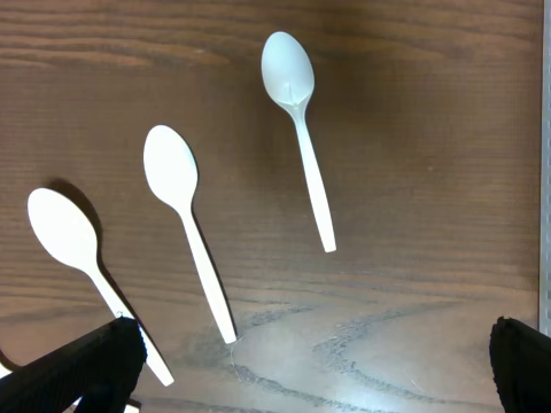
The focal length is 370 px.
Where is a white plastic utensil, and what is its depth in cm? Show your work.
Location: (284, 64)
Endpoints: (278, 32), (327, 251)
Span in the image = √((327 - 278)² + (251 - 32)²) = 224 px
Actual span ≈ 16.8 cm
Depth = focal length × actual span / span in the image = 370 × 16.8 / 224 = 27.8 cm
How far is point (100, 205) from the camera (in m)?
0.277
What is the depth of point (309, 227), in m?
0.275
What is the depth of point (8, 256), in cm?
27.7
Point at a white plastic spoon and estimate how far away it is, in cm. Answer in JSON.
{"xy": [60, 223], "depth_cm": 26.8}
